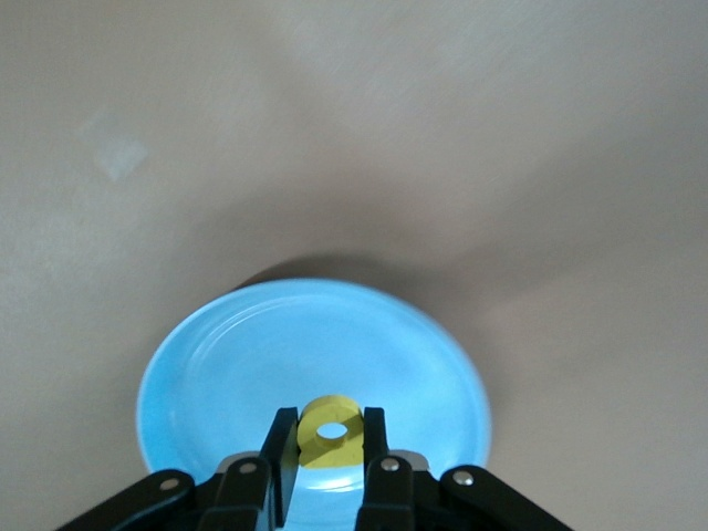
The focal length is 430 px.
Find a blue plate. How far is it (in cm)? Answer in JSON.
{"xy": [279, 343], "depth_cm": 24.3}
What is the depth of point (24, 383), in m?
0.261
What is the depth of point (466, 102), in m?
0.206
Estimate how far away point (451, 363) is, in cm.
23.1
